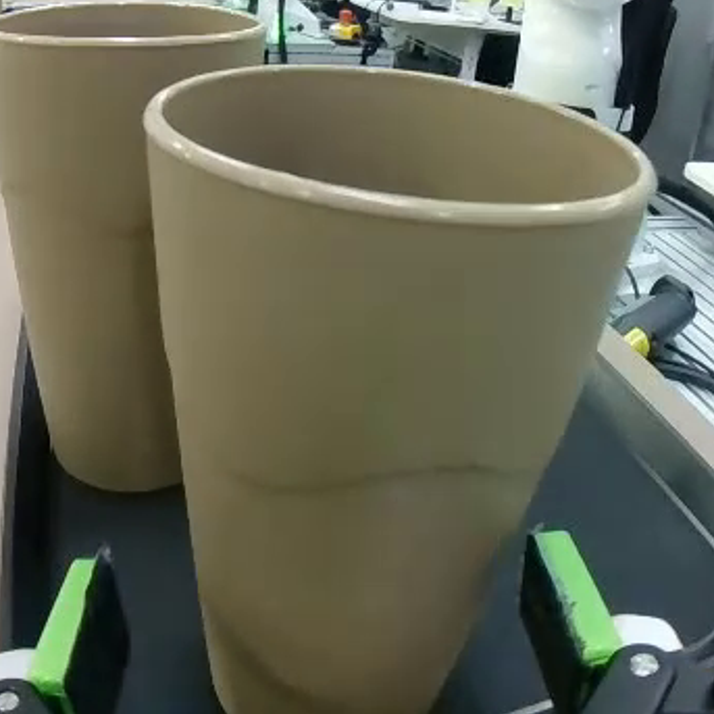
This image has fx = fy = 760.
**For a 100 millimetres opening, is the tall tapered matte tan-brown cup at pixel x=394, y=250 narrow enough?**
yes

